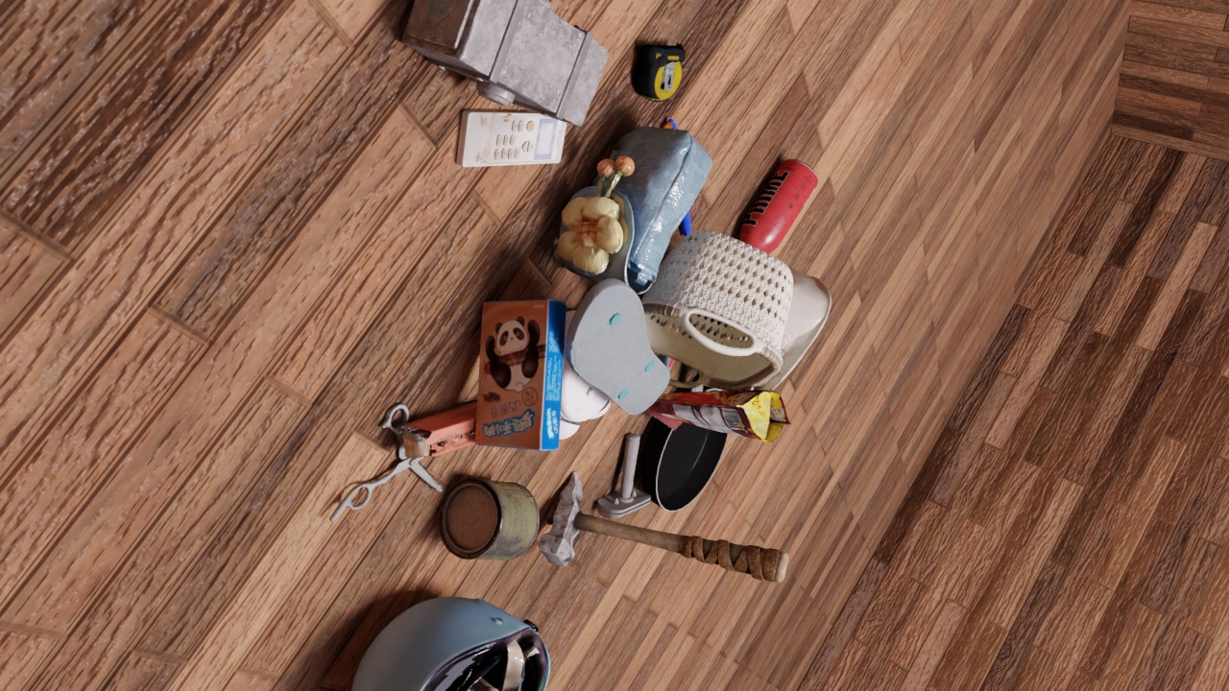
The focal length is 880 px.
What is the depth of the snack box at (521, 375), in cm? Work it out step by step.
Edge pixels: (528, 300), (521, 448)
True span parallel to the image plane ~ 15.3 cm
Span in pixels = sqrt((528 - 521)**2 + (448 - 300)**2) = 148 px
Depth = focal length * true span / span in pixels = 880 * 15.3 / 148 = 91.0 cm
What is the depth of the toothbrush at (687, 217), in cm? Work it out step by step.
Edge pixels: (669, 117), (687, 235)
True span parallel to the image plane ~ 14.8 cm
Span in pixels = sqrt((687 - 669)**2 + (235 - 117)**2) = 119 px
Depth = focal length * true span / span in pixels = 880 * 14.8 / 119 = 109.4 cm
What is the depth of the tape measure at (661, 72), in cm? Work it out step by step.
Edge pixels: (657, 44), (657, 101)
True span parallel to the image plane ~ 6.4 cm
Span in pixels = 101 - 44 = 57 px
Depth = focal length * true span / span in pixels = 880 * 6.4 / 57 = 98.8 cm
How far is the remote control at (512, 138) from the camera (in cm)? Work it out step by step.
Edge pixels: (459, 138), (564, 138)
True span parallel to the image plane ~ 10.2 cm
Span in pixels = 564 - 459 = 105 px
Depth = focal length * true span / span in pixels = 880 * 10.2 / 105 = 85.5 cm
